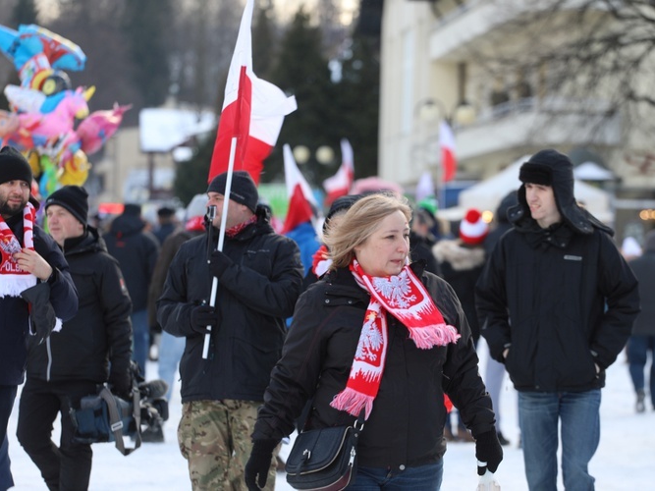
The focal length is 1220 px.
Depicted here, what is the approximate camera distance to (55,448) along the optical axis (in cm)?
717

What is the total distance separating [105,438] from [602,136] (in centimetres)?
2130

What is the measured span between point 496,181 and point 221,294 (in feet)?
48.4

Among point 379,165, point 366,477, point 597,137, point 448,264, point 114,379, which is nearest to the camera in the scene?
point 366,477

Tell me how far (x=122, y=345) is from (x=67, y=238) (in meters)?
0.72

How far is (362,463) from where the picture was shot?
438cm

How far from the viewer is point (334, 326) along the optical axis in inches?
174

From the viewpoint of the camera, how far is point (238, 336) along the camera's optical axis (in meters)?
6.20

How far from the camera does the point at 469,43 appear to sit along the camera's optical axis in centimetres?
3748

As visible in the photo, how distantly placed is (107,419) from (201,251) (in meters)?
1.18

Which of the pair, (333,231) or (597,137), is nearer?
(333,231)

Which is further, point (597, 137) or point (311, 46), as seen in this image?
point (311, 46)

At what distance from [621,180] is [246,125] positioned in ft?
69.9

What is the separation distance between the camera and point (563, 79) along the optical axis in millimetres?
23897

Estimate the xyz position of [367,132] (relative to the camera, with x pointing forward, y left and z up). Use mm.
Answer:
(52607, -1735, 4888)

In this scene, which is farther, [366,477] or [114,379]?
[114,379]

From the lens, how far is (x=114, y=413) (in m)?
6.83

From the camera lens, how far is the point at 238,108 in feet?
22.2

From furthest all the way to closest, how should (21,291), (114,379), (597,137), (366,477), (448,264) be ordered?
(597,137), (448,264), (114,379), (21,291), (366,477)

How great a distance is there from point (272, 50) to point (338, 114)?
17416mm

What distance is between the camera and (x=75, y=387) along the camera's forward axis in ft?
23.0

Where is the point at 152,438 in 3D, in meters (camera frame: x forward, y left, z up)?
(10.32, 1.47, -1.63)

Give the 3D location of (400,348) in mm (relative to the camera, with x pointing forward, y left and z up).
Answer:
(4427, -264, -372)
